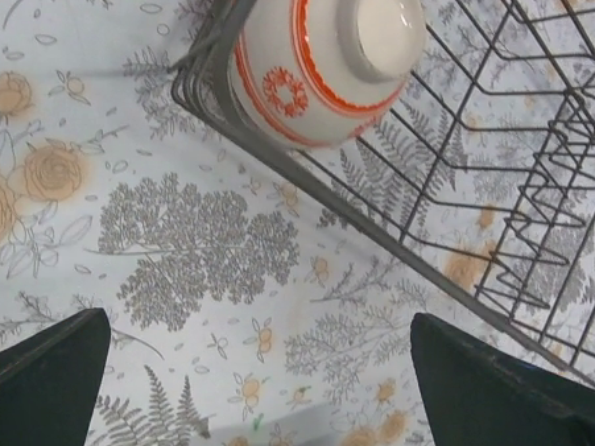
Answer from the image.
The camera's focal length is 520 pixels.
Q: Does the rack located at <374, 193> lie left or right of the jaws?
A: Right, no doubt.
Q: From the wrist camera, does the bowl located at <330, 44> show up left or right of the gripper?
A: Right, as far as I can tell.
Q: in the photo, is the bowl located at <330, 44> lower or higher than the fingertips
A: In the photo, the bowl located at <330, 44> appears higher than the fingertips.
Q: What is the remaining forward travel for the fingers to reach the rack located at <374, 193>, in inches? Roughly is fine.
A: About 8 inches along the axis.
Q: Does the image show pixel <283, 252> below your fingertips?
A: No.
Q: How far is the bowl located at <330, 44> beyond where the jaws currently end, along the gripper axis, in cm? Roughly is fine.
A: That'd be 14 centimeters.
